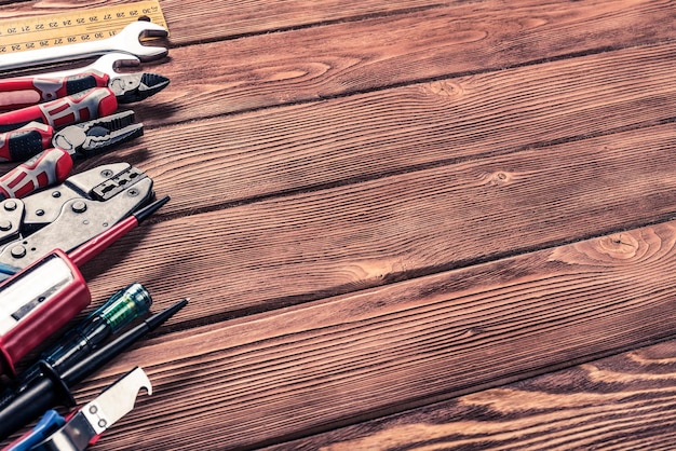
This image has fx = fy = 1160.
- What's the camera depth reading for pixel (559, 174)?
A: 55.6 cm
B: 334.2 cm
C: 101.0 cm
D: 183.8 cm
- A
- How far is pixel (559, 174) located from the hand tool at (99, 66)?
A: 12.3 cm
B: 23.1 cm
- B
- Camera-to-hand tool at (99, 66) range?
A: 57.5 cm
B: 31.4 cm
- A
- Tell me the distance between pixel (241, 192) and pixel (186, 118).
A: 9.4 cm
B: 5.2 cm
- B
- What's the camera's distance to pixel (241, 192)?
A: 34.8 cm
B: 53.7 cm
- B
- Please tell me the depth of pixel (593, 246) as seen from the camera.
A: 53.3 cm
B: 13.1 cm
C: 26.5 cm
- A
